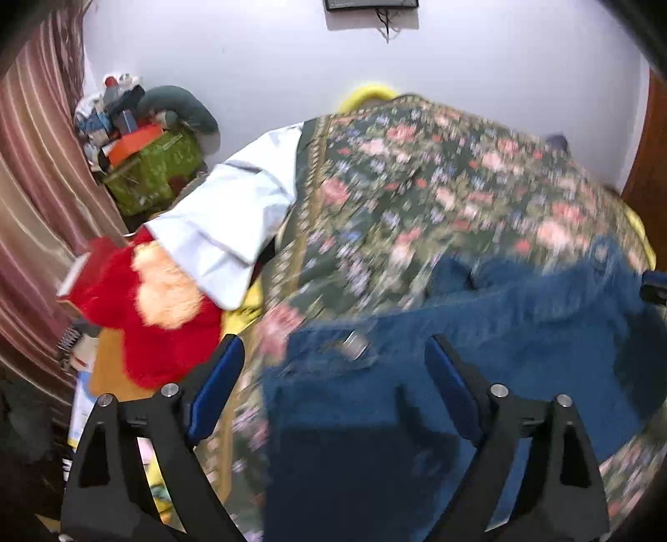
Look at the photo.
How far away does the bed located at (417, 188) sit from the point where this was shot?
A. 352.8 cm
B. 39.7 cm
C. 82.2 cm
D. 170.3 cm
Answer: B
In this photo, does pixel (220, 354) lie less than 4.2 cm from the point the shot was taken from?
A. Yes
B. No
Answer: B
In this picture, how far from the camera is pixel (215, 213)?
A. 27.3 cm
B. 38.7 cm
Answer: B
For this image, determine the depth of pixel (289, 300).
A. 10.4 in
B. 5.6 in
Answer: A
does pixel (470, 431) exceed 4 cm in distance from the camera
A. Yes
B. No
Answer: A
